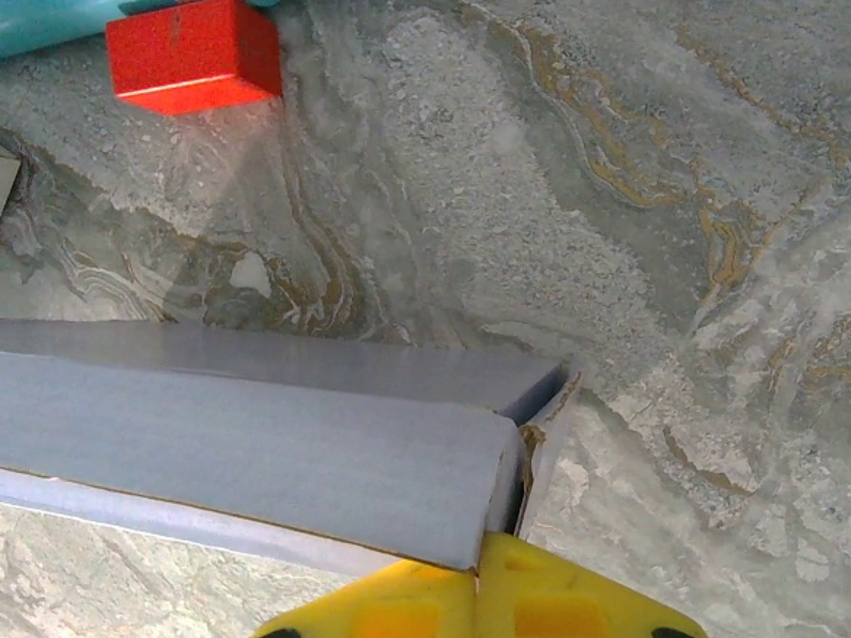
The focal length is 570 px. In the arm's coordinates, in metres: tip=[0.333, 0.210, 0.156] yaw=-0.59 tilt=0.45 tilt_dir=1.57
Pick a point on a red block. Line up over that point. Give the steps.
Red block: pixel (193, 54)
Going straight down, the gripper lands at: (562, 418)
Gap right in the image ≈ -0.135 m
Gap up in the image ≈ 0.143 m
Image right, in the arm's axes = (cos(yaw), sin(yaw)) = (cos(-0.59), sin(-0.59)) = (0.831, -0.556)
Image up, in the arm's axes = (-sin(yaw), cos(yaw)) = (0.556, 0.831)
Move = gap right * image right + gap up * image up = -0.135 * (0.831, -0.556) + 0.143 * (0.556, 0.831) = (-0.033, 0.194) m
Goal = tip + move = (0.333, 0.210) + (-0.033, 0.194) = (0.300, 0.404) m
Length of the move = sqrt((-0.033)^2 + 0.194^2) = 0.197 m
Lined up before the move (within 0.02 m)? 0.197 >= 0.02, so no
